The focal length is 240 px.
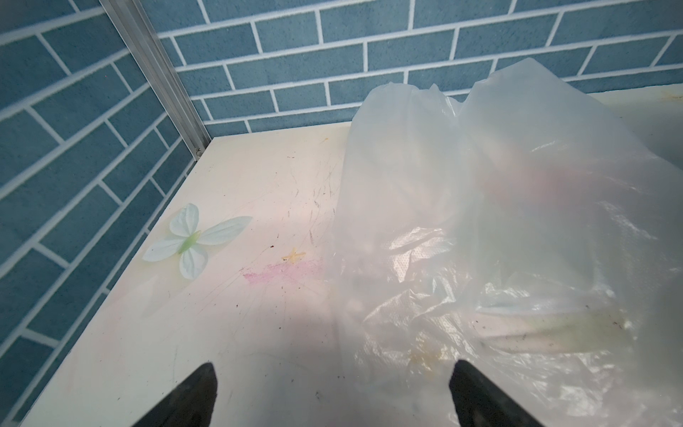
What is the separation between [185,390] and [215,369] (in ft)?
0.367

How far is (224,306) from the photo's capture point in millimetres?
202

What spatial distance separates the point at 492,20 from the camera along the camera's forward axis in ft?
0.980

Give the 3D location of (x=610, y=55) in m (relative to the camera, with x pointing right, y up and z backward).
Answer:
(0.377, 0.222, -0.327)

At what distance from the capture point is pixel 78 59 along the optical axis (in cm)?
28.4

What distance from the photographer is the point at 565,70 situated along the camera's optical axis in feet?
1.115

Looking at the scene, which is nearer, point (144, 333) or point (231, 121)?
point (144, 333)

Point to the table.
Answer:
(236, 325)

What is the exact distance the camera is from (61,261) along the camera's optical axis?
0.264m

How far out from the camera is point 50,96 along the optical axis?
263mm

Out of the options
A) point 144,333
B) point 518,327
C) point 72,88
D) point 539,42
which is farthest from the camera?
point 539,42

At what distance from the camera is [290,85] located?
357mm

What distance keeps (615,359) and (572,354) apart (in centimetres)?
2.2

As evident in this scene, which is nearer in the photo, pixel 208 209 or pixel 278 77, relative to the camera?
pixel 208 209

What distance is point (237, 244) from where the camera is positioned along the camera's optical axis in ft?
0.797

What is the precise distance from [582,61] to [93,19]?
64.1cm

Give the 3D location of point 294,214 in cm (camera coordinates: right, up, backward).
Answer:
(-4.2, 1.4, -25.8)

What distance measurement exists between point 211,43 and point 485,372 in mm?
440
